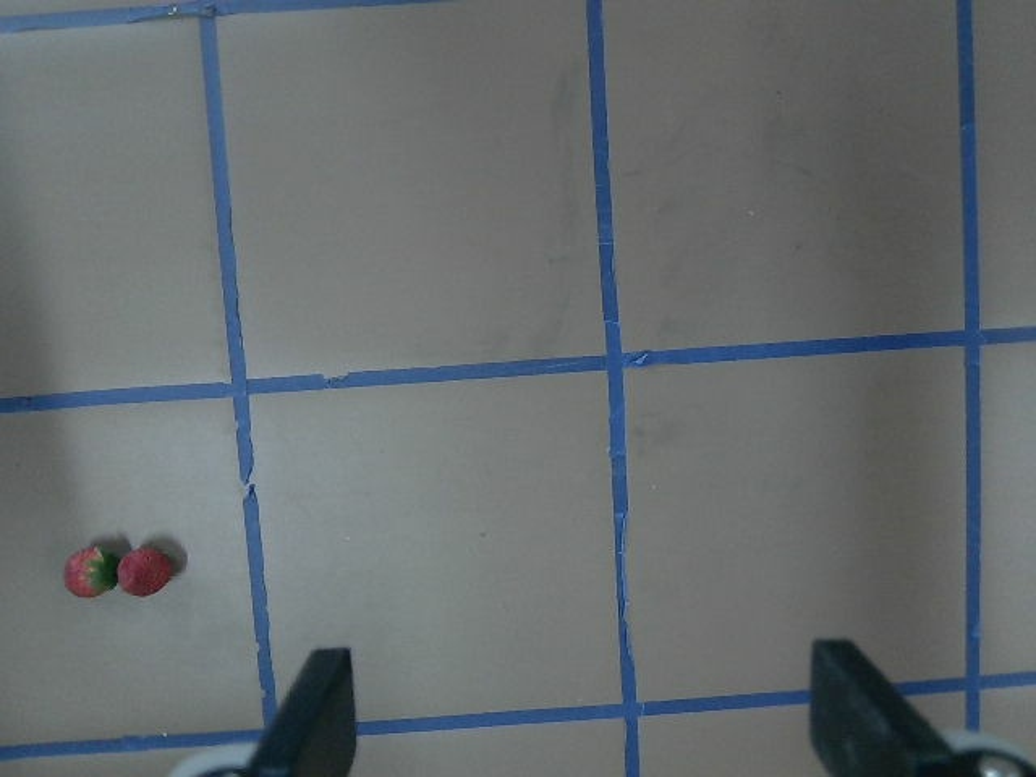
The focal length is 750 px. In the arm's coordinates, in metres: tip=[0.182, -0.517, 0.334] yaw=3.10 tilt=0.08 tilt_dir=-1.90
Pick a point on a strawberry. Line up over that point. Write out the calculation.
Strawberry: at (91, 565)
Spot straight below the gripper: (533, 465)
Error right in the picture ≈ -0.280 m
Error up in the picture ≈ -0.054 m
Picture right, in the arm's axes = (cos(yaw), sin(yaw)) = (cos(3.10), sin(3.10)) = (-0.999, 0.042)
Picture up, in the arm's axes = (-sin(yaw), cos(yaw)) = (-0.042, -0.999)
Move = error right * picture right + error up * picture up = -0.280 * (-0.999, 0.042) + (-0.054) * (-0.042, -0.999) = (0.282, 0.042) m
Goal = tip + move = (0.182, -0.517) + (0.282, 0.042) = (0.464, -0.475) m
Length of the move = sqrt(0.282^2 + 0.042^2) = 0.285 m
Lined up to begin with (within 0.02 m)? 0.285 >= 0.02, so no
